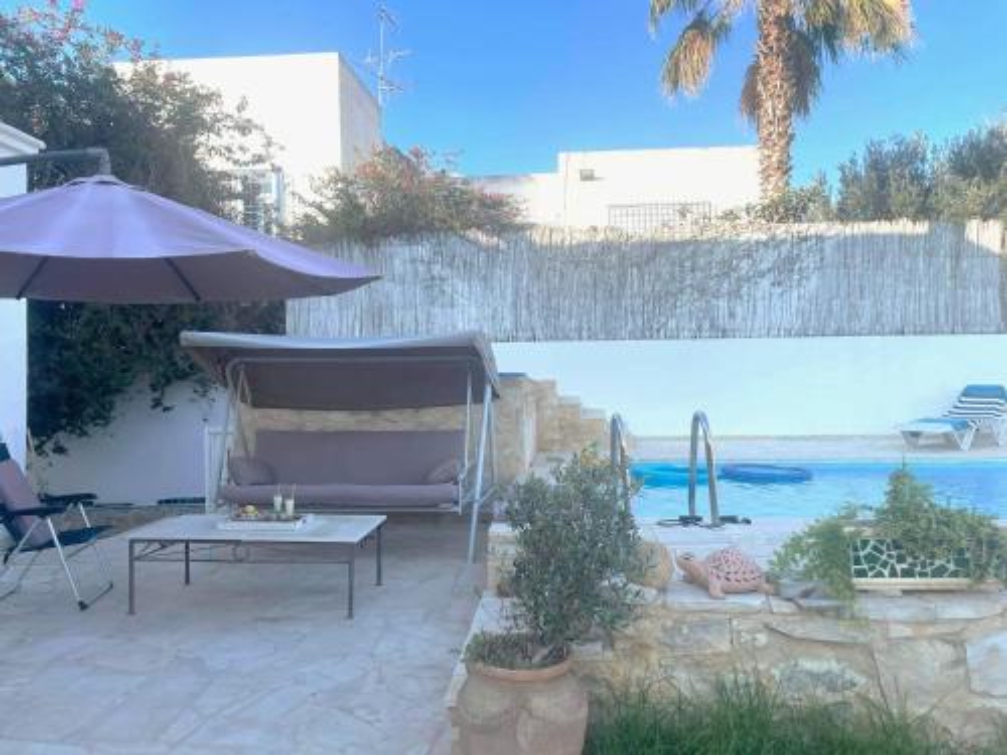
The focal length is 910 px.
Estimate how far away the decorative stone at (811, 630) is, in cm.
324.0
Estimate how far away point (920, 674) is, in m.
3.23
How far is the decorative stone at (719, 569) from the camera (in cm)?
346.2
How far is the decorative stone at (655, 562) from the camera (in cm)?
346.3
